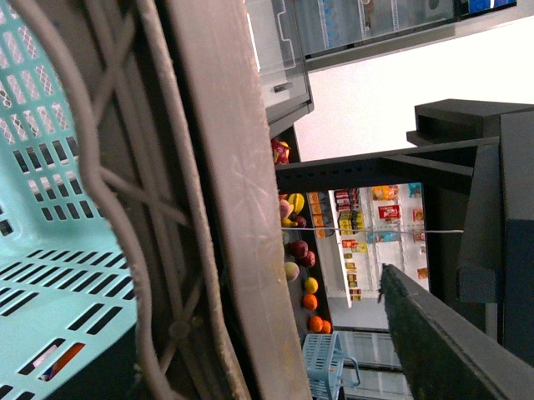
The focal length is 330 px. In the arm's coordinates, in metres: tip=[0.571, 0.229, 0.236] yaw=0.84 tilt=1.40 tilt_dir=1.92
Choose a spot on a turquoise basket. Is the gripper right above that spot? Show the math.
Turquoise basket: at (51, 209)
Where the gripper would land: (295, 273)
Error right in the image ~ 0.090 m, after correcting for the viewing angle (in raw pixels, the point is left of the landing spot)
Error up in the image ~ 0.112 m
Image right, in the arm's axes = (cos(yaw), sin(yaw)) = (cos(0.84), sin(0.84)) = (0.667, 0.745)
Image up, in the arm's axes = (-sin(yaw), cos(yaw)) = (-0.745, 0.667)
Move = error right * image right + error up * image up = 0.090 * (0.667, 0.745) + 0.112 * (-0.745, 0.667) = (-0.023, 0.142) m
Goal = tip + move = (0.571, 0.229) + (-0.023, 0.142) = (0.548, 0.371) m
Distance to move = sqrt((-0.023)**2 + 0.142**2) = 0.144 m
Lined up (within 0.02 m)? 0.144 >= 0.02, so no
